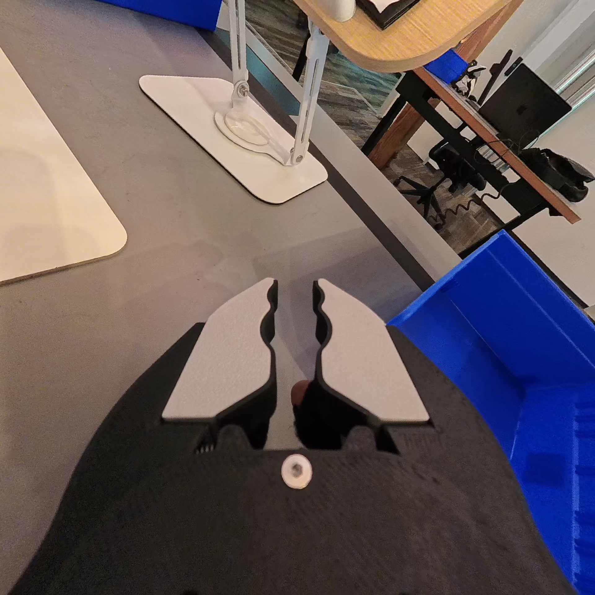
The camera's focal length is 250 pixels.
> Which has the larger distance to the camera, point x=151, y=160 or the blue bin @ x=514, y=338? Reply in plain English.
Of the two, point x=151, y=160 and the blue bin @ x=514, y=338, the farther is the blue bin @ x=514, y=338.
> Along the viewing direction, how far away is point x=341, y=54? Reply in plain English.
From the viewpoint of this photo, point x=341, y=54 is 430.2 centimetres away.
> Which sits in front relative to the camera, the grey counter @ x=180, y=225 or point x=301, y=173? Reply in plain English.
Of point x=301, y=173 and the grey counter @ x=180, y=225, the one nearer the lens is the grey counter @ x=180, y=225.
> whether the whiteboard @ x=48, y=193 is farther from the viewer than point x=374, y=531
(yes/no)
yes
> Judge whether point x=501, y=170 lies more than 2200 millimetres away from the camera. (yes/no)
no
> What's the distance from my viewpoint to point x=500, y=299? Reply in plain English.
The camera sees point x=500, y=299 at a depth of 32.9 centimetres.
